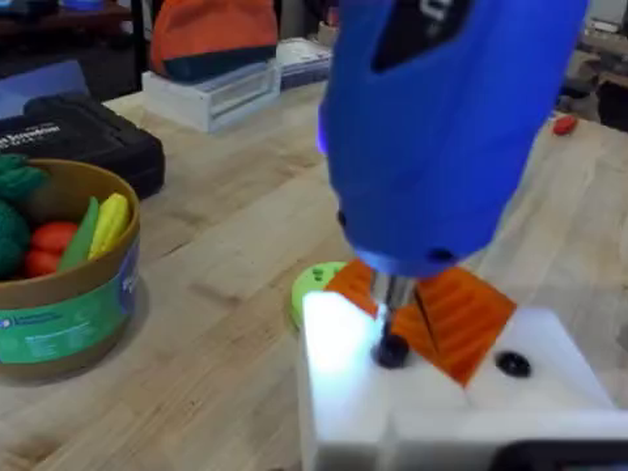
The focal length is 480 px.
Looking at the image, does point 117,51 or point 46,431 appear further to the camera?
point 117,51

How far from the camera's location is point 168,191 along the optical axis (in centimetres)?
50.7

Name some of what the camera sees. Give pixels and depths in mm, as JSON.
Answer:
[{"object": "black rectangular case", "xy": [12, 131], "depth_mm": 441}]

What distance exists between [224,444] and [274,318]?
0.113m

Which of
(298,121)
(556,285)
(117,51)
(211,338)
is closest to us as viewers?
(211,338)

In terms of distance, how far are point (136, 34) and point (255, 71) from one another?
228.4 cm

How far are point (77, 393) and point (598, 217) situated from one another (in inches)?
22.99

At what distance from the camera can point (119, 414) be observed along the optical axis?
11.65 inches

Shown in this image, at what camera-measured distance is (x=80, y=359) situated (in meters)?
0.303

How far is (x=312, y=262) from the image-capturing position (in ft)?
1.469

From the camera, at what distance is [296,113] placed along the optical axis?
2.371 feet

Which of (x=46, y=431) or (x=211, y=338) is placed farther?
(x=211, y=338)

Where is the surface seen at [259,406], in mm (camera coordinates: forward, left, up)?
(317, 37, -115)

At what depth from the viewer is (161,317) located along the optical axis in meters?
0.365

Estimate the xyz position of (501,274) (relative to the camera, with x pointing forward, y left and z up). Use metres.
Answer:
(0.476, -0.182, -0.038)

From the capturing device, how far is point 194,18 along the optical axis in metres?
0.606

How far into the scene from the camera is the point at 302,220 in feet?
1.642

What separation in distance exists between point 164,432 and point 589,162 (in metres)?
0.690
